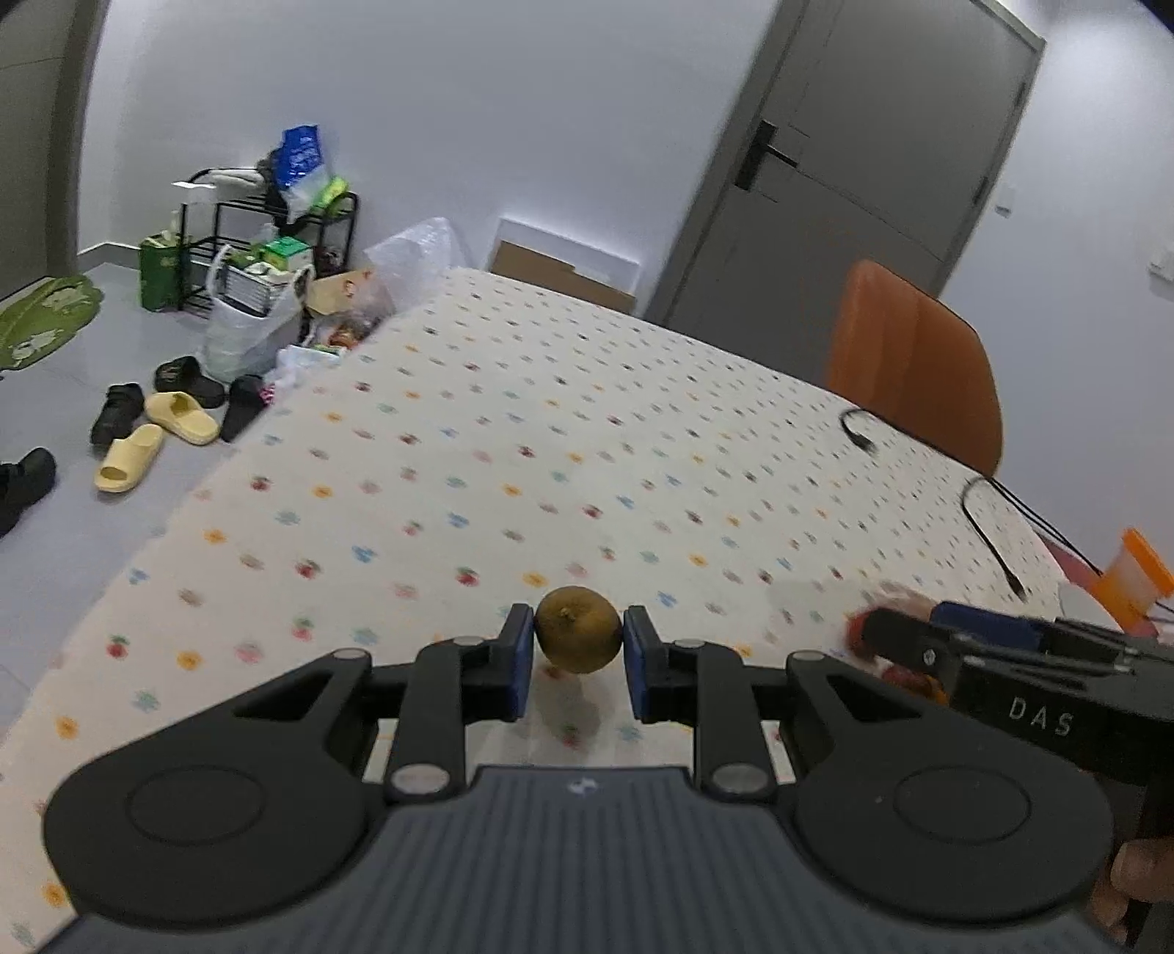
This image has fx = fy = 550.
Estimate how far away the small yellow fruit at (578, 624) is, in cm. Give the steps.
Real size: about 2.5 cm
Opposite edges: (578, 586), (578, 673)
Size in pixels = 673 - 586 = 87 px
Depth = focal length * real size / size in pixels = 550 * 2.5 / 87 = 15.8 cm
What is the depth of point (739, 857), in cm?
4.6
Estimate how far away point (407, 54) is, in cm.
121.7
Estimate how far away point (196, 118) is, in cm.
128.0
